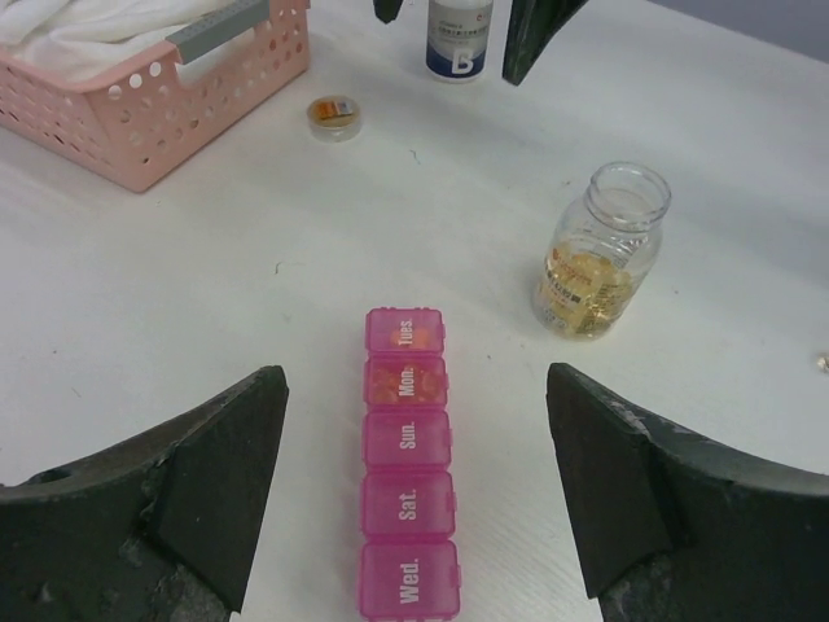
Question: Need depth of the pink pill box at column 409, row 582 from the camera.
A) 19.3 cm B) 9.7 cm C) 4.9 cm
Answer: A) 19.3 cm

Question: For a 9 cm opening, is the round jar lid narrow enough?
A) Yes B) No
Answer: A) Yes

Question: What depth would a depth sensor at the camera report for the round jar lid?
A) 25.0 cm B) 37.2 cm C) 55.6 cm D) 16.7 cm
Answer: B) 37.2 cm

